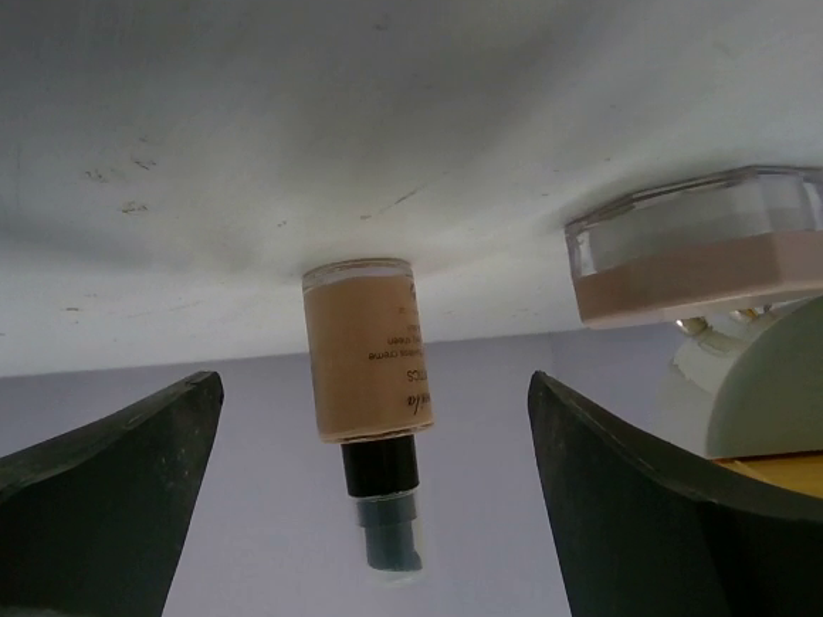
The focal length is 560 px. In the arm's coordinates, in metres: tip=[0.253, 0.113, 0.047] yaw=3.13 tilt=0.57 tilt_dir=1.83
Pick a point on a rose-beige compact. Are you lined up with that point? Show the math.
Rose-beige compact: at (703, 247)
Spot straight below the gripper: (350, 233)
Gap right in the image: about 0.081 m
Gap up in the image: about 0.027 m, after correcting for the viewing angle (in raw pixels, the point is below the landing spot)
Image right, in the arm's axes = (cos(yaw), sin(yaw)) = (cos(3.13), sin(3.13)) = (-1.000, 0.012)
Image up, in the arm's axes = (-sin(yaw), cos(yaw)) = (-0.012, -1.000)
Move = gap right * image right + gap up * image up = 0.081 * (-1.000, 0.012) + 0.027 * (-0.012, -1.000) = (-0.081, -0.026) m
New position = tip + move = (0.253, 0.113) + (-0.081, -0.026) = (0.172, 0.087) m
Length of the move = sqrt((-0.081)^2 + (-0.026)^2) = 0.085 m
Lined up (within 0.02 m)? 0.085 >= 0.02, so no
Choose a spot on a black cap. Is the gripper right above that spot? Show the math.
Black cap: at (382, 467)
Spot straight below the gripper: (350, 233)
Gap right in the image: about -0.002 m
Gap up in the image: about -0.022 m
Image right, in the arm's axes = (cos(yaw), sin(yaw)) = (cos(3.13), sin(3.13)) = (-1.000, 0.012)
Image up, in the arm's axes = (-sin(yaw), cos(yaw)) = (-0.012, -1.000)
Move = gap right * image right + gap up * image up = -0.002 * (-1.000, 0.012) + (-0.022) * (-0.012, -1.000) = (0.002, 0.022) m
New position = tip + move = (0.253, 0.113) + (0.002, 0.022) = (0.255, 0.135) m
Length of the move = sqrt(0.002^2 + 0.022^2) = 0.022 m
Lined up (within 0.02 m)? 0.022 >= 0.02, so no
